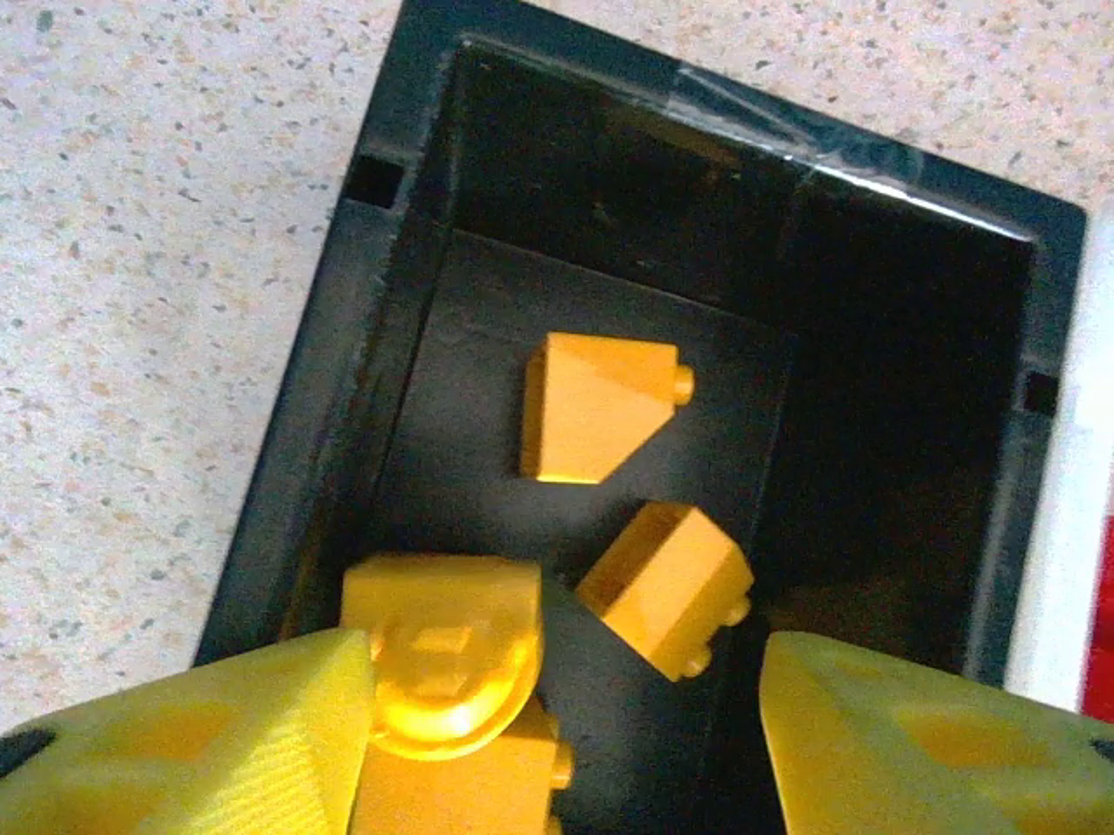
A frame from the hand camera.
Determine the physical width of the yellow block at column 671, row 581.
3.0 centimeters
